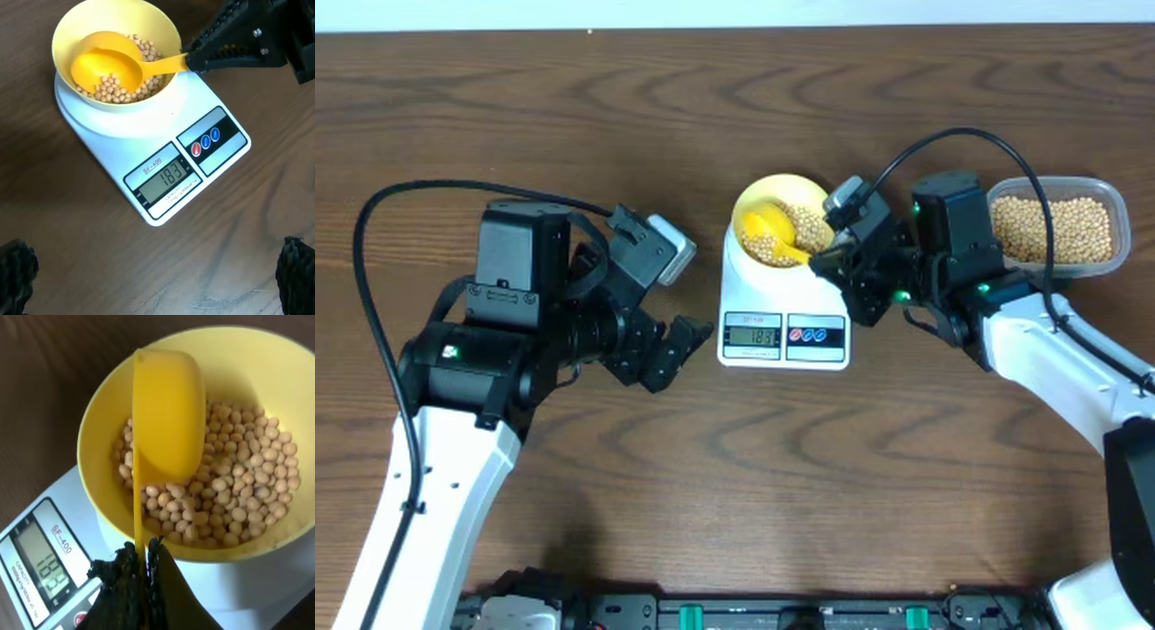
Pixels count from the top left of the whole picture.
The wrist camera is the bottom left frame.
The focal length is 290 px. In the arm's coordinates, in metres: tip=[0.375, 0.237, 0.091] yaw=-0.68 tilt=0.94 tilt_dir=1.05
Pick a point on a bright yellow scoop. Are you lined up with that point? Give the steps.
Bright yellow scoop: pixel (164, 417)
Where the gripper would land, going straight down: (168, 597)
Offset right in the picture ≈ 0.014 m
Offset up in the picture ≈ 0.056 m
Picture right, in the arm's axes = (cos(yaw), sin(yaw)) = (cos(-0.68), sin(-0.68)) = (0.778, -0.629)
Picture up, in the arm's axes = (-sin(yaw), cos(yaw)) = (0.629, 0.778)
Move = offset right × picture right + offset up × picture up = 0.014 × (0.778, -0.629) + 0.056 × (0.629, 0.778) = (0.046, 0.035) m
Goal = tip + move = (0.375, 0.237) + (0.046, 0.035) = (0.421, 0.272) m
Distance to move = √(0.046² + 0.035²) = 0.058 m
Lined up (within 0.02 m)? 0.058 ≥ 0.02, so no
